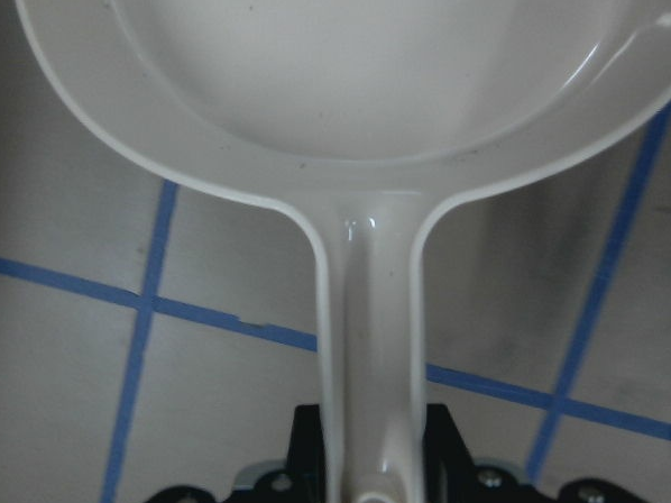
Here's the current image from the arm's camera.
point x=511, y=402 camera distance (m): 0.299
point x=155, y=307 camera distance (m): 0.300
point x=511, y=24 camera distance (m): 0.186
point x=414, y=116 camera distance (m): 0.191
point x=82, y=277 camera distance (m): 0.300
